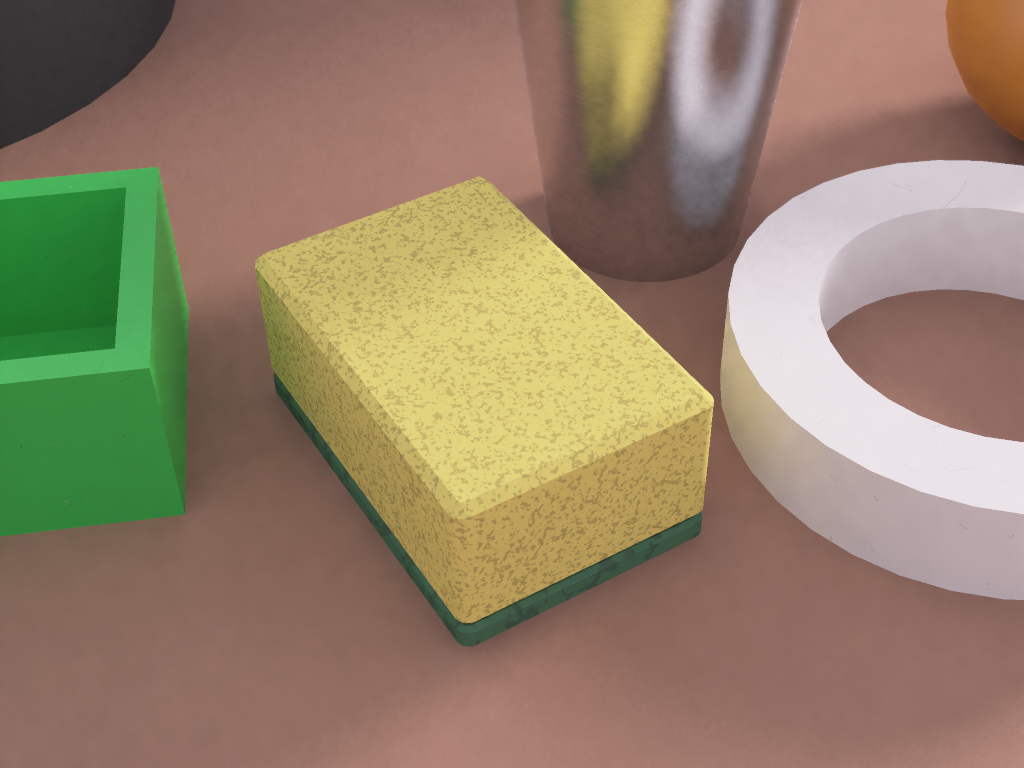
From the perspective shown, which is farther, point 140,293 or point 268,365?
point 268,365

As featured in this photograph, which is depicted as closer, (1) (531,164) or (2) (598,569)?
(2) (598,569)

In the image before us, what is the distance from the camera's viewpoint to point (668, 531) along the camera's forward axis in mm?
297

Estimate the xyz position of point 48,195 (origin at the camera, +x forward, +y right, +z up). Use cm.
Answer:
(32.5, -10.0, 4.1)

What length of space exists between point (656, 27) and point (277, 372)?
0.11 meters

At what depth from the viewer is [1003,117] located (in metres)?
0.38

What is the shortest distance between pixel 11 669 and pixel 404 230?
11.7 cm

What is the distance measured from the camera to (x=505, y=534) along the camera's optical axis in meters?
0.27

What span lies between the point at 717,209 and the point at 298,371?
0.11 m

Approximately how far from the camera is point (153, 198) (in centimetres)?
32.3

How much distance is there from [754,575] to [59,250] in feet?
0.55

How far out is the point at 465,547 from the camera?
0.27 metres

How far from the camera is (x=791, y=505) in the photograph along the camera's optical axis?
0.31 m

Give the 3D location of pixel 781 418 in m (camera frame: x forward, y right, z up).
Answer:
(0.298, 0.053, -0.007)

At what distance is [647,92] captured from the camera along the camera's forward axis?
320 mm

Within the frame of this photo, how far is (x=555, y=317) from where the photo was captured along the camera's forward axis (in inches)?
11.63

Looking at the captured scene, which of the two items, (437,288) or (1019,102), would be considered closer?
(437,288)
